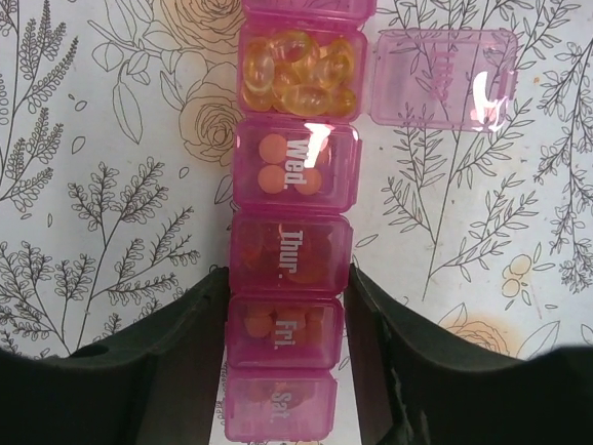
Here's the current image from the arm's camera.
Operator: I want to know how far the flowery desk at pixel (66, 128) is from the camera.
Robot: 5.3 inches.
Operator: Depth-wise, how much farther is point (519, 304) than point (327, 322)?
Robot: 1.4 inches.
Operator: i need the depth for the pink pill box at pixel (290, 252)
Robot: 5.1 inches.
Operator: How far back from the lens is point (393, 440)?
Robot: 3.1 inches.
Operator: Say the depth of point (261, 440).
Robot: 5.5 inches.
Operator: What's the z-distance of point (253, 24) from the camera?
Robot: 4.6 inches.
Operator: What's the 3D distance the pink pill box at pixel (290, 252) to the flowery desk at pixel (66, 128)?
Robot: 3.5 inches.
